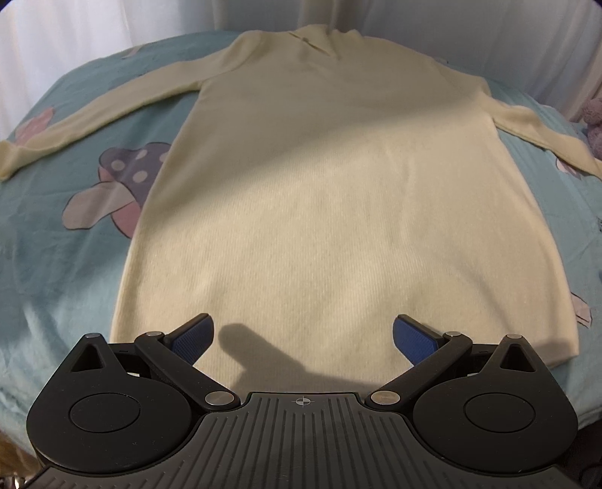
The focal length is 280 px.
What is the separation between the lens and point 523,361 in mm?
68

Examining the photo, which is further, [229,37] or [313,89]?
[229,37]

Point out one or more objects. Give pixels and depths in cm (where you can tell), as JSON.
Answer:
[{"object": "light blue cartoon-print bedsheet", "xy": [57, 263]}, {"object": "cream long-sleeved knit sweater", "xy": [339, 196], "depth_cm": 22.4}]

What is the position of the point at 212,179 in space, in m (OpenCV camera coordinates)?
(-0.077, -0.059, 0.228)

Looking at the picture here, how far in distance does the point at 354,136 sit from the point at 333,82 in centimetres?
11.6

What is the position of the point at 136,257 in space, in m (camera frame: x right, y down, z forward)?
(-0.124, 0.006, 0.186)

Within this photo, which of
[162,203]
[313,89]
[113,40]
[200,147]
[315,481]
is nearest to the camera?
[315,481]

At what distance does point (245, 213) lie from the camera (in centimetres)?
21.2

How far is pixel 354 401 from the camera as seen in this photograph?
2.40 inches

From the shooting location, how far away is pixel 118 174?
0.232 meters

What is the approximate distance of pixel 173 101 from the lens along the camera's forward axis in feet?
0.972

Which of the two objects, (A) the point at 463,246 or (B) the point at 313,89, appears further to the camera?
(B) the point at 313,89

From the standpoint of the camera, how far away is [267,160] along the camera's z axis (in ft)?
0.787

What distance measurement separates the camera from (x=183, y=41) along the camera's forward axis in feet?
1.321

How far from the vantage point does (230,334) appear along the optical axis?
0.550ft

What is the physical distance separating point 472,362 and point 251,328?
0.420 feet

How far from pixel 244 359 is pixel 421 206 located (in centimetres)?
18.1

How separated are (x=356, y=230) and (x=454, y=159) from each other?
152mm
